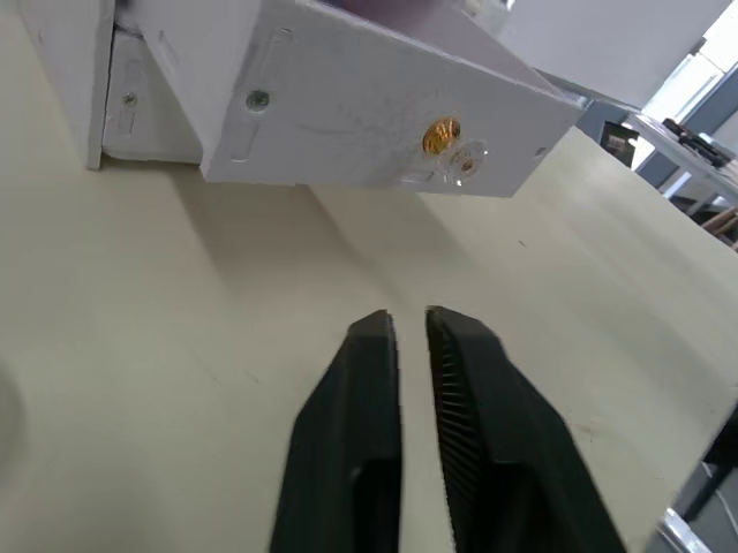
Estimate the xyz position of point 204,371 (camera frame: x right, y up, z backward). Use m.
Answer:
(-0.056, -0.033, -0.153)

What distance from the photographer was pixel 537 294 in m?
0.292

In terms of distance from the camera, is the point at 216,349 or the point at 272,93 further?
the point at 216,349

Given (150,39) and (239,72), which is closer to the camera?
(239,72)

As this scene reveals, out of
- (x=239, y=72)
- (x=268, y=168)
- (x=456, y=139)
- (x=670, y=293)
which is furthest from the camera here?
(x=670, y=293)

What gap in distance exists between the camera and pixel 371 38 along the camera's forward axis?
112 millimetres

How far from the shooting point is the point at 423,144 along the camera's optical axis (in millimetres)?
153

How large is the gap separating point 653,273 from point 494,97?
0.344m

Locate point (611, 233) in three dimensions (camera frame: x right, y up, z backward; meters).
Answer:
(0.238, 0.040, -0.445)

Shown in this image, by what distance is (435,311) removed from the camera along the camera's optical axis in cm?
8.9

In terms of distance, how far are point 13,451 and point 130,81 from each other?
129 mm

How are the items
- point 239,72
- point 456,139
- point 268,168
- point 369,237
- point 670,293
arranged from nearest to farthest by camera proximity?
point 239,72 → point 268,168 → point 456,139 → point 369,237 → point 670,293

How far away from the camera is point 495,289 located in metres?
0.274

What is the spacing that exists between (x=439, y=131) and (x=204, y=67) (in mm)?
75

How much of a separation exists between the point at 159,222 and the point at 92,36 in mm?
73

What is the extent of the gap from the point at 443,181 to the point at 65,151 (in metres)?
0.168

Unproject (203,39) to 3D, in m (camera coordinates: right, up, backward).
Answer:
(-0.042, 0.059, -0.114)

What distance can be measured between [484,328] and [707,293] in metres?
0.467

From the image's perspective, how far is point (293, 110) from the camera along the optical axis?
11.6cm

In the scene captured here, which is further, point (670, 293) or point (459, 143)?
point (670, 293)

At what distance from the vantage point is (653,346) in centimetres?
30.7

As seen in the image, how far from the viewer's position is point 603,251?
15.69 inches

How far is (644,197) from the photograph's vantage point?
2.008ft
